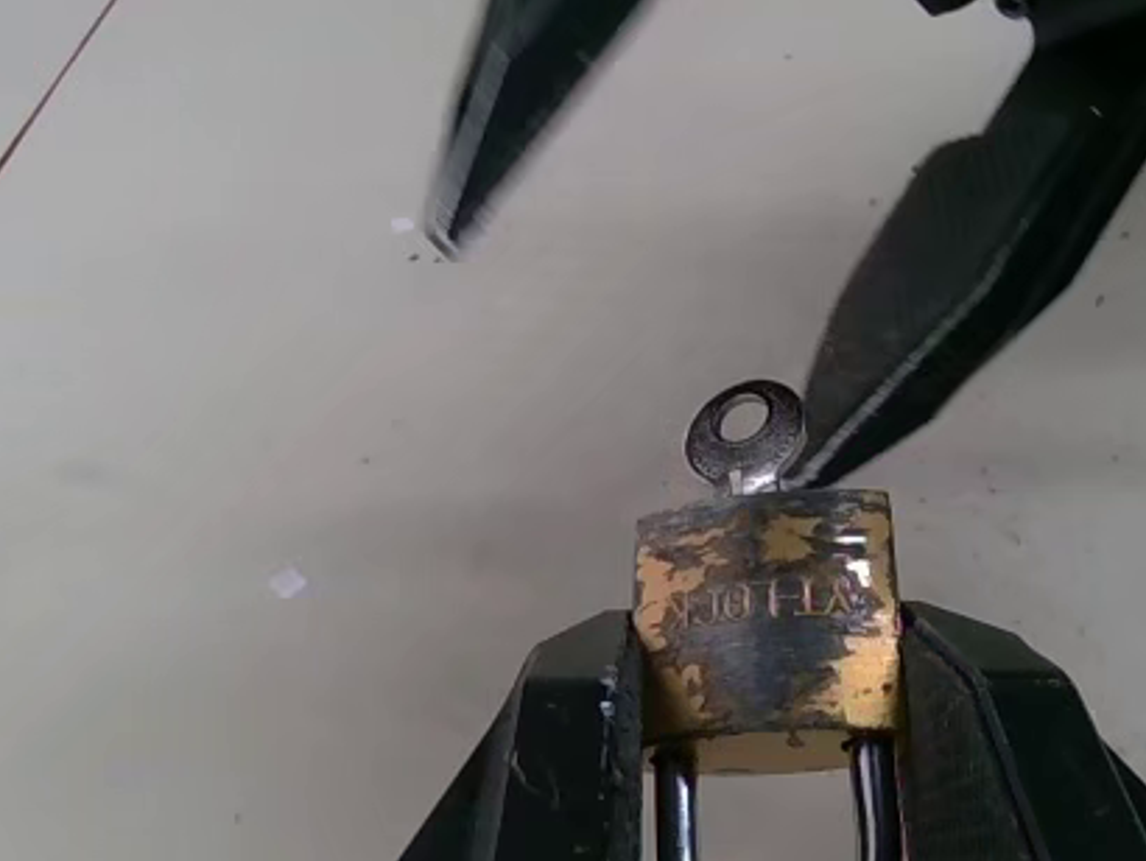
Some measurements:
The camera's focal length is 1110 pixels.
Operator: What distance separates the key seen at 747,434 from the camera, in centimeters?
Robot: 11.1 cm
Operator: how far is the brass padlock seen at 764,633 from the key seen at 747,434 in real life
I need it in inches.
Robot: 1.0 in
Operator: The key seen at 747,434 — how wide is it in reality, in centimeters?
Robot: 1.1 cm
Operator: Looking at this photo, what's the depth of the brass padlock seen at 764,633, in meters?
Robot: 0.094 m
